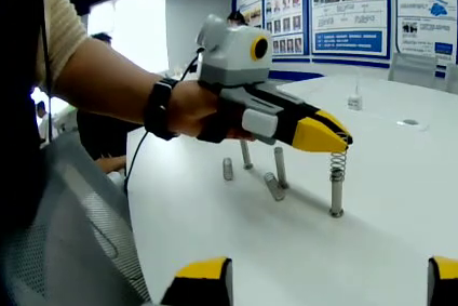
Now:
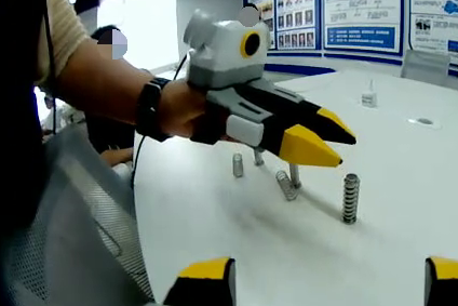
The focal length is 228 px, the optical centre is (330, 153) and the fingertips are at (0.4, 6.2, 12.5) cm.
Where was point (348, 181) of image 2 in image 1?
[335, 179]
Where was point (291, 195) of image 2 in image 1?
[279, 195]
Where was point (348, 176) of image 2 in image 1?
[335, 175]
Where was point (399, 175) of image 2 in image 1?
[388, 175]
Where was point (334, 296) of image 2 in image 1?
[328, 292]
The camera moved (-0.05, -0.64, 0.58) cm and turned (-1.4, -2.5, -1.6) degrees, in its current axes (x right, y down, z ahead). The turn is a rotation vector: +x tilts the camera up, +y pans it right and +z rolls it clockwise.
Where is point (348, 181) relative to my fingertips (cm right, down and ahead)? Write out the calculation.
Match in image 1: (335, 179)
Lens distortion: small
Without the rotation = (335, 179) rotated by (1.4, 2.5, 1.6) degrees = (344, 174)
Disparity in y = 174 - 181 = -7 px, too small to triangulate
Depth ≈ 21.7 cm
Right of the camera = (x - centre x) * depth / focal length = (348 - 330) * 21.7 / 228 = 1.7 cm
Down from the camera = (y - centre y) * depth / focal length = (181 - 153) * 21.7 / 228 = 2.7 cm
Offset = (right, down, depth) - fingertips = (1.7, 2.7, 21.7) - (0.4, 6.2, 12.5) = (1.3, -3.5, 9.2) cm
Between the fingers? no
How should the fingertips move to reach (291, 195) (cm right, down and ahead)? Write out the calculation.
Match in image 1: (279, 195)
Lens distortion: small
Without the rotation = (279, 195) rotated by (1.4, 2.5, 1.6) degrees = (288, 188)
Disparity in y = 188 - 195 = -7 px, too small to triangulate
Depth ≈ 27.7 cm
Right of the camera ≈ -4.9 cm
Down from the camera ≈ 5.2 cm
Offset = (right, down, depth) - fingertips = (-4.9, 5.2, 27.7) - (0.4, 6.2, 12.5) = (-5.3, -1.0, 15.2) cm
Between the fingers? no
